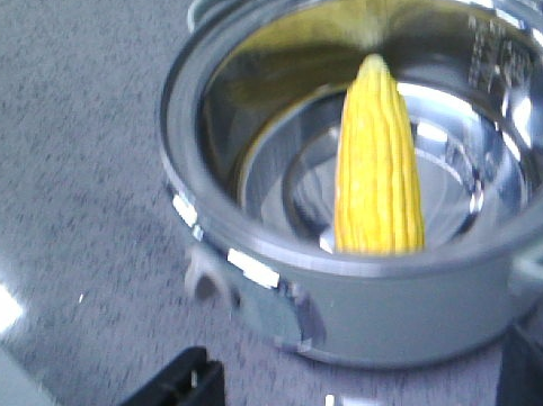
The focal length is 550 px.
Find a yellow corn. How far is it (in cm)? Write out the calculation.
Position in the image: (379, 218)
Edges: (338, 154), (414, 154)
Apparent size = 414 - 338 = 76 px
Actual size ≈ 4.5 cm
Distance from the camera = focal length · actual size / apparent size = 550 · 4.5 / 76 = 32.6 cm
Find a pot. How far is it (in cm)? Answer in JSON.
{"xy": [501, 78], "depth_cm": 35.5}
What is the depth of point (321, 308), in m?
0.261
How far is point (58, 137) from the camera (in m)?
0.471
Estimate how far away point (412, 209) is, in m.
0.306
